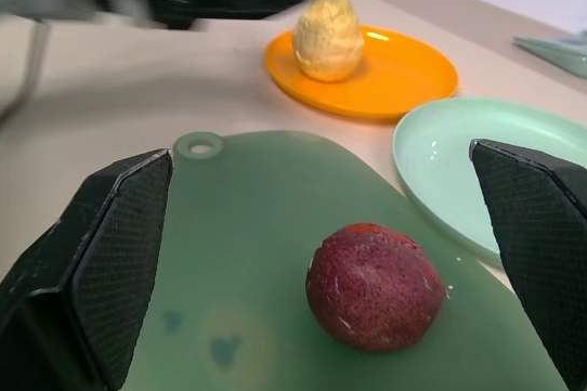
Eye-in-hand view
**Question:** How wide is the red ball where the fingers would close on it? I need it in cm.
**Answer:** My estimate is 6.2 centimetres.

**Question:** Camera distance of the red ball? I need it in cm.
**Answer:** 19.0 centimetres, roughly.

